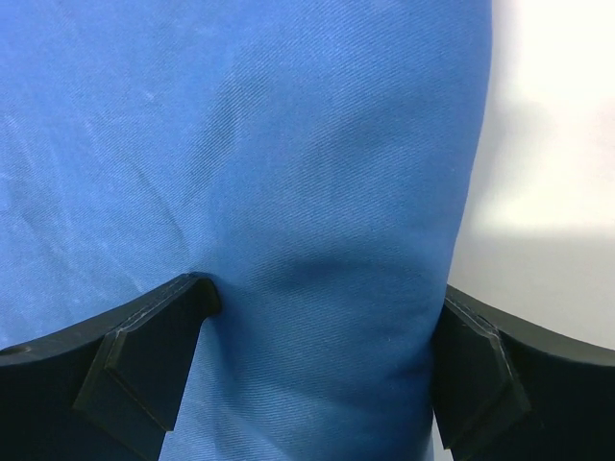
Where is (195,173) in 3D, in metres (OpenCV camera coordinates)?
(-0.039, -0.020, 0.135)

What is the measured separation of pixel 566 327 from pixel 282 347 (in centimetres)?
9.5

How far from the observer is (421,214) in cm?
10.1

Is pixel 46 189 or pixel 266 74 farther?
pixel 46 189

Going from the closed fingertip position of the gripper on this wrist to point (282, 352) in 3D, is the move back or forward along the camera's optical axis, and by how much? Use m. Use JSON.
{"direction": "back", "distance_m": 0.033}

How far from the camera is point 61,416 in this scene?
65mm

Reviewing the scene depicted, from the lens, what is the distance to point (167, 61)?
0.137 meters

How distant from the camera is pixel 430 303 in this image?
10.9cm

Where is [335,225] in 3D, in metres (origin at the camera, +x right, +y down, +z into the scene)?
(0.008, -0.001, 0.102)

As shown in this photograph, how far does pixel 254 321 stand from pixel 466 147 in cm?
8.2

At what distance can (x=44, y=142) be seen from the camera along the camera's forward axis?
0.168 metres

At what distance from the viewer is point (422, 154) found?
0.324 feet

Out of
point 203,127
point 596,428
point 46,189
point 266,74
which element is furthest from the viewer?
point 46,189

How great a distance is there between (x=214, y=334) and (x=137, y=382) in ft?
0.149

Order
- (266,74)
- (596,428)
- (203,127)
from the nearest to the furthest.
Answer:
(596,428), (266,74), (203,127)

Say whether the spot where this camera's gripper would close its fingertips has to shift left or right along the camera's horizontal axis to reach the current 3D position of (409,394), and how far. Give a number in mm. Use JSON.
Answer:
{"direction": "right", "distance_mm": 35}

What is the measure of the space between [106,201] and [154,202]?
0.026 meters

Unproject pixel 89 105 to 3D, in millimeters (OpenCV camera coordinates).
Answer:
(-90, -52, 156)

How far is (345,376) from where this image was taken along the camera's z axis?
0.364 ft

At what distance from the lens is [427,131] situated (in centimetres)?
9.8

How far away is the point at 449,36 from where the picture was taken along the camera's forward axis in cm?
9.5

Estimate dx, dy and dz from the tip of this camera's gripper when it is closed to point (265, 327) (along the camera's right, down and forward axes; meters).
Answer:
(-0.010, 0.012, -0.030)

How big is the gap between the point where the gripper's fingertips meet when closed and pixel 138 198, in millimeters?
72

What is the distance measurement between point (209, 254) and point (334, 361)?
57mm

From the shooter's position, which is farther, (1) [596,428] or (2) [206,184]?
(2) [206,184]

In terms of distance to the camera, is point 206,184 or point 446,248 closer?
point 446,248
